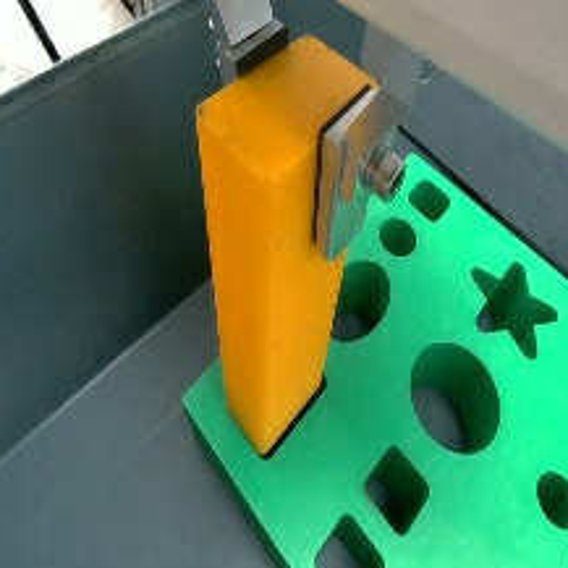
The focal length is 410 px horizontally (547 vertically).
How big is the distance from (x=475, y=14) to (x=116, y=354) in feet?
0.94

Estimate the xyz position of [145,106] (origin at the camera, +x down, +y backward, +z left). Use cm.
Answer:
(-8.2, -24.6, 8.5)

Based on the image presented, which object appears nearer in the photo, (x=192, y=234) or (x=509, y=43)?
(x=509, y=43)

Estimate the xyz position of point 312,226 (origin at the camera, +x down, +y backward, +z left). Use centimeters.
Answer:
(-1.4, -13.6, -1.0)

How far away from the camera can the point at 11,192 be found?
215mm

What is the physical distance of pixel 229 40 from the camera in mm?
125

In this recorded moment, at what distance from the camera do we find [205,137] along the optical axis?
0.391 feet

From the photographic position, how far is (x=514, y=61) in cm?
6.4

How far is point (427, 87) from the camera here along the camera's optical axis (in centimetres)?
39.1

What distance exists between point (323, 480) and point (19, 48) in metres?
0.29

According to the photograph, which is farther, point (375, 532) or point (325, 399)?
point (325, 399)

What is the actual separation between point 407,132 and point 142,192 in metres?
0.27

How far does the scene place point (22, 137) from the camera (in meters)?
0.21

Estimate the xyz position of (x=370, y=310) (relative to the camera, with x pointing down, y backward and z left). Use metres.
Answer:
(0.015, -0.312, -0.066)

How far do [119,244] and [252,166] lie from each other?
0.621 feet

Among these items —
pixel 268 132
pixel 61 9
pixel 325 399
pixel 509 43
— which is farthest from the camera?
pixel 61 9

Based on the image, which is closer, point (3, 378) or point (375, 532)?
point (375, 532)

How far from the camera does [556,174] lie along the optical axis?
1.111 feet

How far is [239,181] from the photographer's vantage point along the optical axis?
0.381 feet

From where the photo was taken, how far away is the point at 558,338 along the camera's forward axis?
0.26 meters

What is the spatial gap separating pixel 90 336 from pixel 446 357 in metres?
0.24

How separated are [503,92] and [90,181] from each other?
232mm

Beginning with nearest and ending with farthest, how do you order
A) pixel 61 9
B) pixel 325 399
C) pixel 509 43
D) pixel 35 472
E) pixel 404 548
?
1. pixel 509 43
2. pixel 404 548
3. pixel 325 399
4. pixel 35 472
5. pixel 61 9
